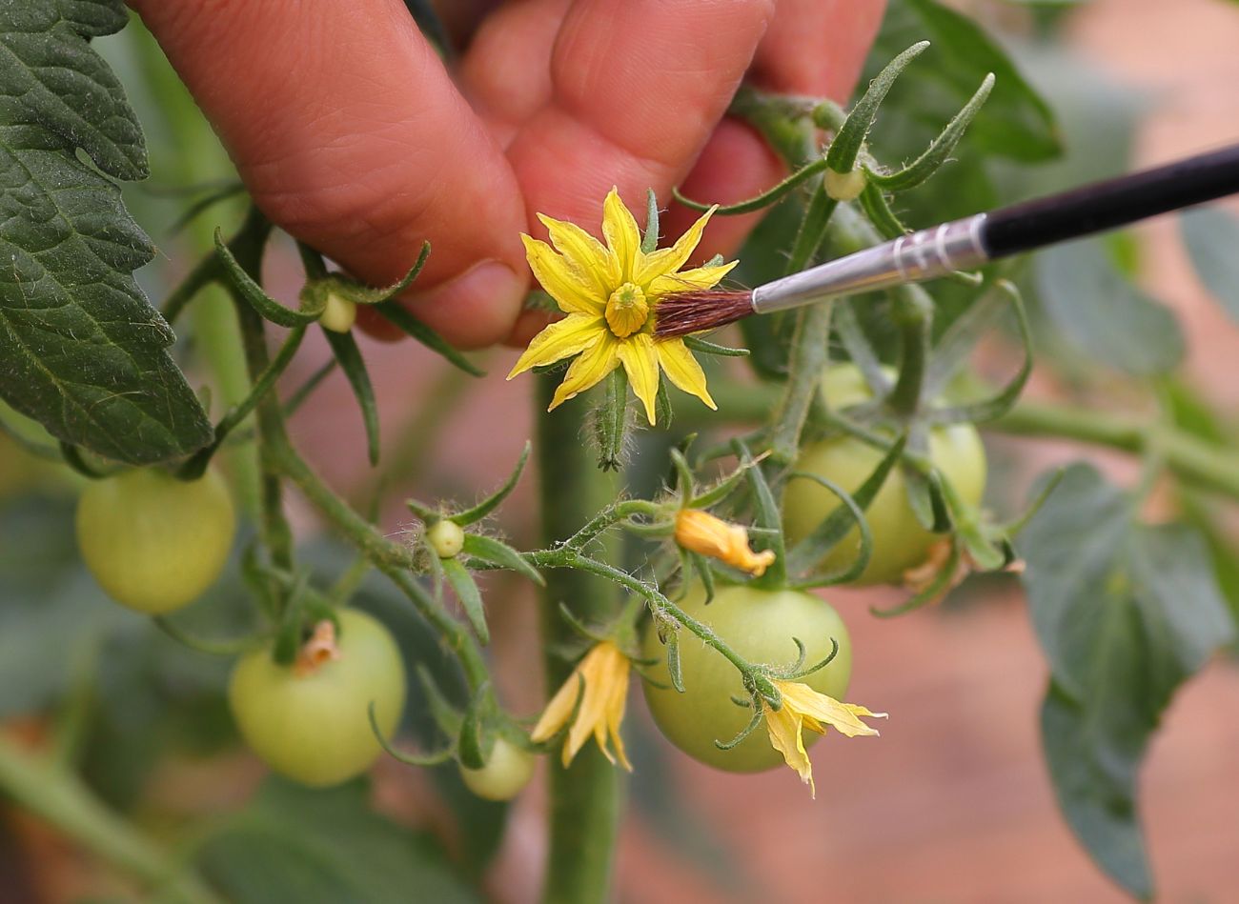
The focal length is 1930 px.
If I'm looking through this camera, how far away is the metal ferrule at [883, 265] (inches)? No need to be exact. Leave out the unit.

9

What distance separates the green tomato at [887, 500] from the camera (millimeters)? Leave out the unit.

257

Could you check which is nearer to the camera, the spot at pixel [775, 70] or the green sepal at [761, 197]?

green sepal at [761, 197]

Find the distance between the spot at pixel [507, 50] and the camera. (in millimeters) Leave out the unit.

284

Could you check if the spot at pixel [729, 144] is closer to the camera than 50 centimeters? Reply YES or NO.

YES

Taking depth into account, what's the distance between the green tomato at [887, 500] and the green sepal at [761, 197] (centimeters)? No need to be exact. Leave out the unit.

5

